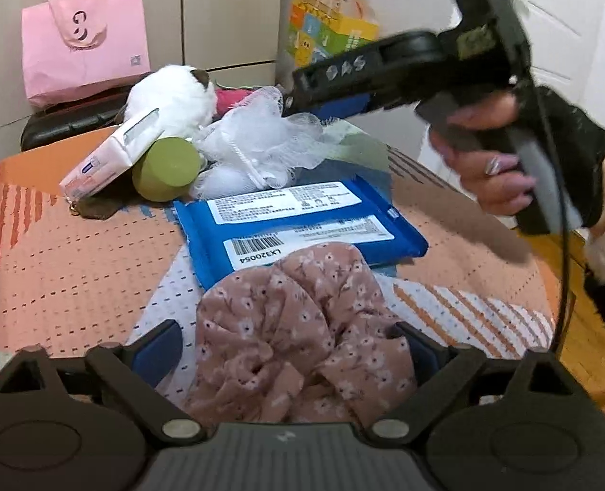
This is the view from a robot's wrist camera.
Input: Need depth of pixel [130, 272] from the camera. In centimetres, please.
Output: 18.1 cm
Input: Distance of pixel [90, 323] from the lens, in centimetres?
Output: 15.2 cm
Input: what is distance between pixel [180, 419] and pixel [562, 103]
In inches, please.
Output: 9.2 in
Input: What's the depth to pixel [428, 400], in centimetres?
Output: 7.0 cm
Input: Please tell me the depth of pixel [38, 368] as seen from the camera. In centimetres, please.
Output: 6.7 cm
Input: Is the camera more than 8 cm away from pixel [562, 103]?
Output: yes
